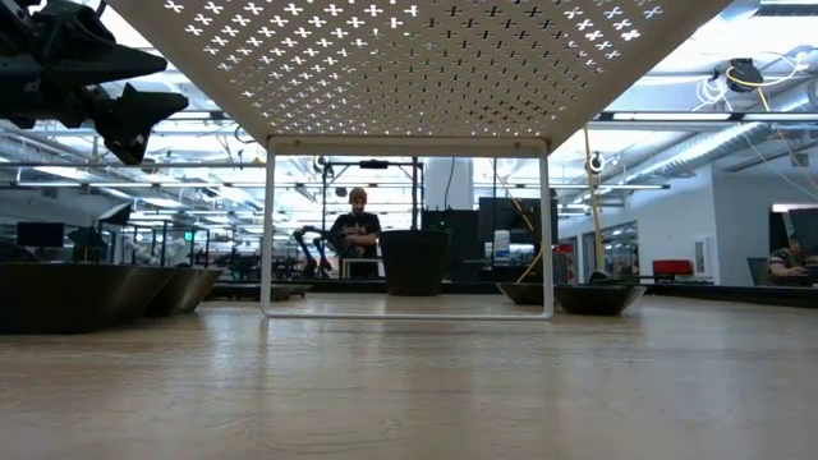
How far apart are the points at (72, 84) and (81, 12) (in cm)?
9.9
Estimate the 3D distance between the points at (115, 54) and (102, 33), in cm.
10.0
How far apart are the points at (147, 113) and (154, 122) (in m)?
0.009
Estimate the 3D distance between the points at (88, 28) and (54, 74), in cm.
10.3
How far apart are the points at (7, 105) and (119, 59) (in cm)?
10.9
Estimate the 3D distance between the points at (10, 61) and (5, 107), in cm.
7.6
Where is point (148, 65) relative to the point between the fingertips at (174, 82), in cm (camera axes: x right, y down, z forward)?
-0.5, -0.4, -2.8
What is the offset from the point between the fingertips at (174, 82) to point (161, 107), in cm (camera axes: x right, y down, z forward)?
-2.2, 1.7, 1.7
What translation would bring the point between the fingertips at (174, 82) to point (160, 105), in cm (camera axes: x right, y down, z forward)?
-2.4, 1.5, 1.9
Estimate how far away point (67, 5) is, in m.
0.366
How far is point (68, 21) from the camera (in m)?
0.328
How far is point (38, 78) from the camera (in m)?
0.337
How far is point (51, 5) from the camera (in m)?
0.365
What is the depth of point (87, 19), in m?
0.382
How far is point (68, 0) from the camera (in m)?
0.369
